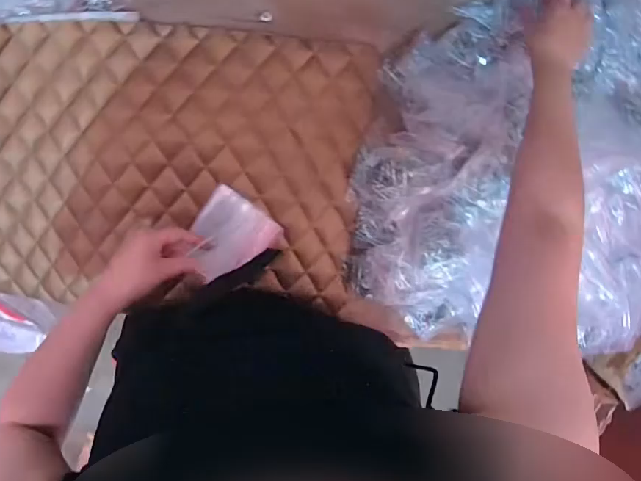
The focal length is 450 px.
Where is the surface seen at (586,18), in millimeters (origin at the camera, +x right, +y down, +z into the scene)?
(362, -286, 472)

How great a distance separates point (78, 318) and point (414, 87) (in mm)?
487

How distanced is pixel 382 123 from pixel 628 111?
395 mm

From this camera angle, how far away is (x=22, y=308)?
0.78m

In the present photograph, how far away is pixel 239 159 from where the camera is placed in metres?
0.59

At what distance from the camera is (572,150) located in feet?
1.33

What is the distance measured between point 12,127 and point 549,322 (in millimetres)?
651

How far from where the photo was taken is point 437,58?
55.2 centimetres

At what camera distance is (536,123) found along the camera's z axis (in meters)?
0.43

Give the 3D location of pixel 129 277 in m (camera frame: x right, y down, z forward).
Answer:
(-0.205, 0.042, 0.455)

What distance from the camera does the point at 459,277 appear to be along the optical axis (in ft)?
2.02

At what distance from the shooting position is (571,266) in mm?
342

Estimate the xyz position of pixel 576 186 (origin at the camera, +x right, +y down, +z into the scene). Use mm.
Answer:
(249, -48, 384)

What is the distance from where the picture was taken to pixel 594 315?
2.325ft

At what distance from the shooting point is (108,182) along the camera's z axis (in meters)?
0.57
